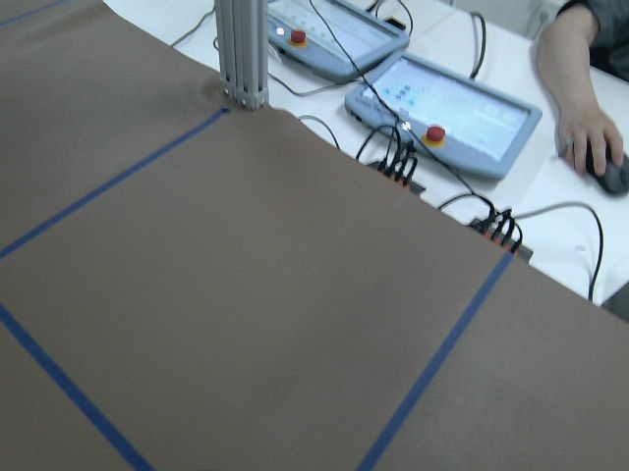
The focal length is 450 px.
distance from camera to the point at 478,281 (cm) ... 49
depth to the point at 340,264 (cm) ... 48
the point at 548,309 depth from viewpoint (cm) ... 47
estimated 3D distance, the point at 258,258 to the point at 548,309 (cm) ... 31
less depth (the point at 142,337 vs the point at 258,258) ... point at 142,337
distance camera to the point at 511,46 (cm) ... 100
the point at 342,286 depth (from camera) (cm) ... 47
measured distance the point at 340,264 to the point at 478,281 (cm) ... 15
